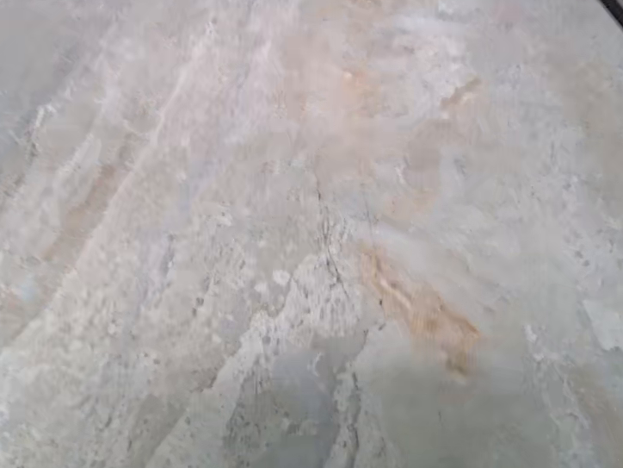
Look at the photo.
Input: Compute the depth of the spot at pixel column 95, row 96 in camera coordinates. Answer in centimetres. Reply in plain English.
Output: It's 25.4 centimetres away.
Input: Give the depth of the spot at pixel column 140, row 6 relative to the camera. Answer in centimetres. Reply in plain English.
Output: The spot at pixel column 140, row 6 sits about 29.4 centimetres away.
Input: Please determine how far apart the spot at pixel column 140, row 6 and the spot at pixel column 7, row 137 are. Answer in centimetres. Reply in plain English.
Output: Approximately 10.0 centimetres.
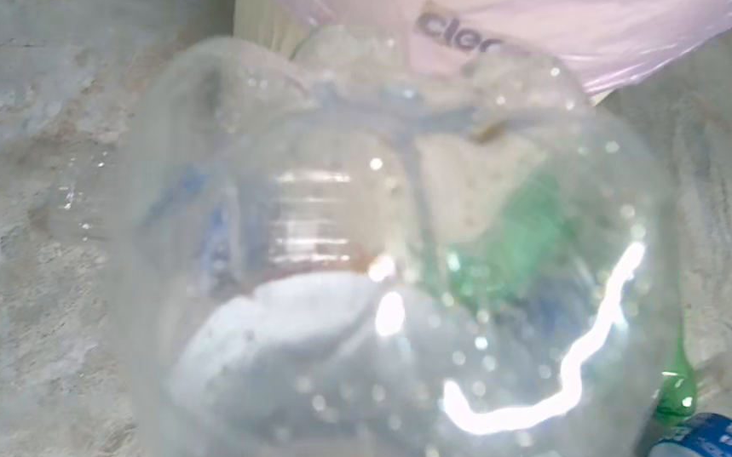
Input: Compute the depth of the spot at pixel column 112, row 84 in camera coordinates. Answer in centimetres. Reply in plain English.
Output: It's 42.8 centimetres away.
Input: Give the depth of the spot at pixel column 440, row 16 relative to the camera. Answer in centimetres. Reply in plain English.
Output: The spot at pixel column 440, row 16 sits about 22.0 centimetres away.
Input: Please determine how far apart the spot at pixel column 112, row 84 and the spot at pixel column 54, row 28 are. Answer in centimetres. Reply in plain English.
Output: Approximately 6.7 centimetres.
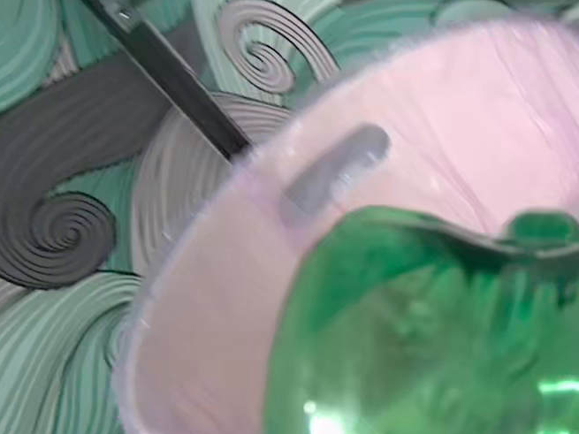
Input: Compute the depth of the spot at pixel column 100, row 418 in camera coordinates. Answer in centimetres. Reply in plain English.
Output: It's 84.3 centimetres away.
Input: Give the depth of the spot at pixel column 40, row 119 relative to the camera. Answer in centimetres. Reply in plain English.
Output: The spot at pixel column 40, row 119 sits about 82.1 centimetres away.
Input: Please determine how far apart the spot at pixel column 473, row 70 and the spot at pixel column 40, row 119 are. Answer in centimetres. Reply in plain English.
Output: Approximately 59.6 centimetres.
